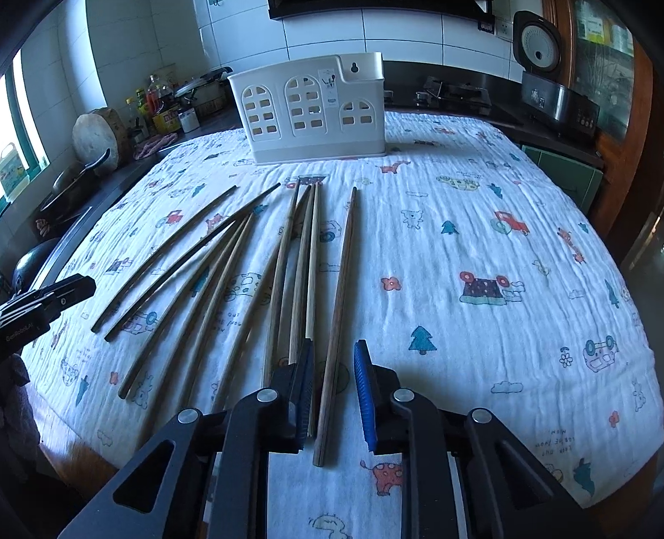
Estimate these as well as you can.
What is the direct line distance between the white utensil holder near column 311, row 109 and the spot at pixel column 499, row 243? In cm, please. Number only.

25.7

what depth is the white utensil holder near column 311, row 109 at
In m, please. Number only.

0.276

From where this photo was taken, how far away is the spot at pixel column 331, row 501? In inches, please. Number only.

3.4

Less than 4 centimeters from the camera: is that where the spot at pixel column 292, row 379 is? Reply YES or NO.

NO

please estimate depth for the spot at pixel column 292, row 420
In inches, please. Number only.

2.7

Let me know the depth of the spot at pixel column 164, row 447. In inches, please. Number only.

1.9

